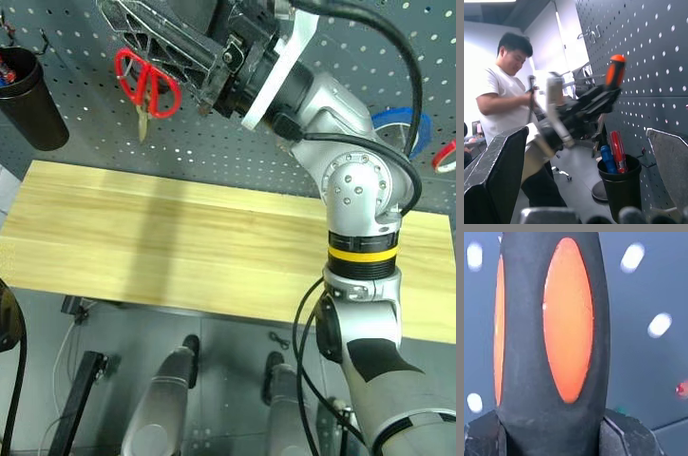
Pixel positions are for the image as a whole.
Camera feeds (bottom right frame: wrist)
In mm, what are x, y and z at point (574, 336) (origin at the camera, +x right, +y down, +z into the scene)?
(0, -1, 81)

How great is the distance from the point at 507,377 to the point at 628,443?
0.086ft

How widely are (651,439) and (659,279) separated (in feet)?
0.254

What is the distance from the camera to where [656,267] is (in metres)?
0.144

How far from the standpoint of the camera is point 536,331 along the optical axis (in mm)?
80

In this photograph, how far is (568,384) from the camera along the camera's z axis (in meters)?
0.080

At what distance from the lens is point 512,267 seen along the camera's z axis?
8.5 centimetres

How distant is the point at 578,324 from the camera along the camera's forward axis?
0.269ft

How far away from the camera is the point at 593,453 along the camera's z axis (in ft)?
0.272

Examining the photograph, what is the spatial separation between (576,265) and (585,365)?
0.063 ft

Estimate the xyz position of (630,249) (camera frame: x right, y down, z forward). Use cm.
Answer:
(1.7, -3.0, 14.3)

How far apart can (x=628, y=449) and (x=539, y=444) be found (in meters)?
0.017

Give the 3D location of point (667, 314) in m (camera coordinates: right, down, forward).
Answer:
(0.030, -0.009, 0.146)

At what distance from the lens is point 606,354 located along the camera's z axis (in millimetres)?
87

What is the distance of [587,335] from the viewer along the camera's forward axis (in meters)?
0.083

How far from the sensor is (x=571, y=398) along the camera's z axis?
0.080 m

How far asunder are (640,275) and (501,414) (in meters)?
0.080
